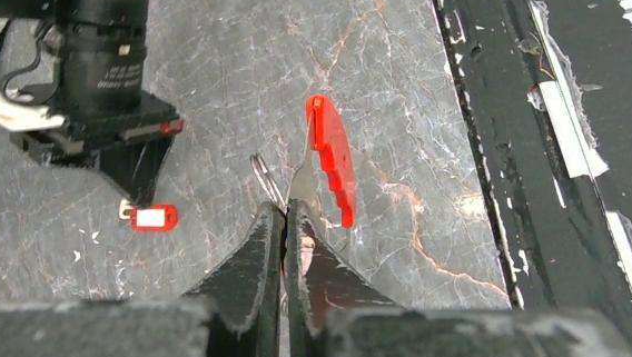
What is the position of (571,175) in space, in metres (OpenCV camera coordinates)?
(0.160, -0.002, 0.310)

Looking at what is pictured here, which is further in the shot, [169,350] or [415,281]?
[415,281]

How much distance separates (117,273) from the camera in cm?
40.9

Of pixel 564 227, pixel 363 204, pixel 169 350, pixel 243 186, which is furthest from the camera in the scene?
pixel 243 186

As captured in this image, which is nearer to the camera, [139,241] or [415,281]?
[415,281]

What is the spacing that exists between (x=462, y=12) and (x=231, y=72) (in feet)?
0.662

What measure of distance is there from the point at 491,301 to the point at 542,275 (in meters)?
0.034

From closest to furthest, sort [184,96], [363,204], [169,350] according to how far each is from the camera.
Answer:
[169,350] → [363,204] → [184,96]

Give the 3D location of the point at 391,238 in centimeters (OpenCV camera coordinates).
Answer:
(5.1, 4.1, 33.8)

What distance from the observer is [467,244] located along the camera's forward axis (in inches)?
12.58

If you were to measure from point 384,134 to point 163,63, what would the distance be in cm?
24.2

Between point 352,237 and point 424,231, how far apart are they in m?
0.051

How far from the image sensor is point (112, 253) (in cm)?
41.6

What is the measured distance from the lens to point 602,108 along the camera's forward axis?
31.4 centimetres

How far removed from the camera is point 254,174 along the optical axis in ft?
1.285

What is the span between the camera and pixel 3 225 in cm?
47.4

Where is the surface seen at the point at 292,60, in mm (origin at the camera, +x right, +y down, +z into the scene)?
(-21, -102, 412)

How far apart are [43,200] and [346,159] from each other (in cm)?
37.3

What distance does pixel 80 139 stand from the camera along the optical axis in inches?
10.87

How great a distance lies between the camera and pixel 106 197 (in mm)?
438

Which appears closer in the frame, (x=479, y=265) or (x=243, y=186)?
(x=479, y=265)

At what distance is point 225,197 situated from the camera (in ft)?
1.293

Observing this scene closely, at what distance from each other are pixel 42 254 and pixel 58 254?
2.0 centimetres
